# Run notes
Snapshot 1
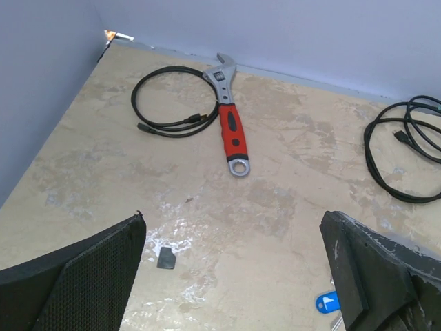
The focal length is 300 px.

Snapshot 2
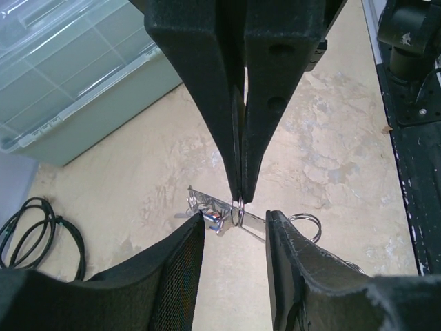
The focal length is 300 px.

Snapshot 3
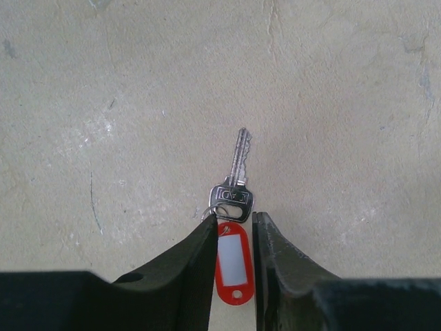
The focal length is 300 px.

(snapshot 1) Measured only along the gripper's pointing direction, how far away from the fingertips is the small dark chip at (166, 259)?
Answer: 8.9 cm
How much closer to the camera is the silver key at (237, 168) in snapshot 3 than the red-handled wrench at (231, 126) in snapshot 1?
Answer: 30.9 cm
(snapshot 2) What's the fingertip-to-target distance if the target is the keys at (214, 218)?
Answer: 31.6 cm
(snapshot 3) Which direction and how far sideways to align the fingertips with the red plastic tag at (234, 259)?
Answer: left: 0.3 cm
